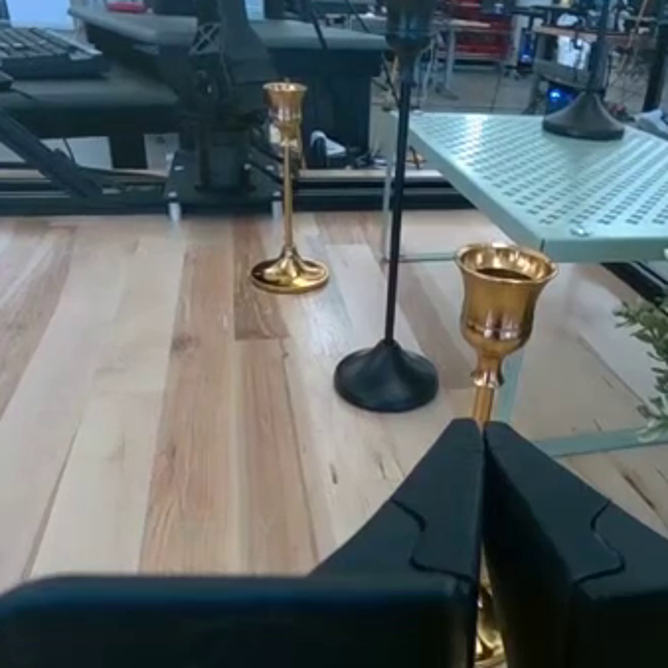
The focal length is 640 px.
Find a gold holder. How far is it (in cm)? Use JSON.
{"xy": [285, 275], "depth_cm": 54.7}
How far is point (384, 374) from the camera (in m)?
0.405
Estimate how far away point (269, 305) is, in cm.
51.3
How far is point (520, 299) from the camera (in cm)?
19.8
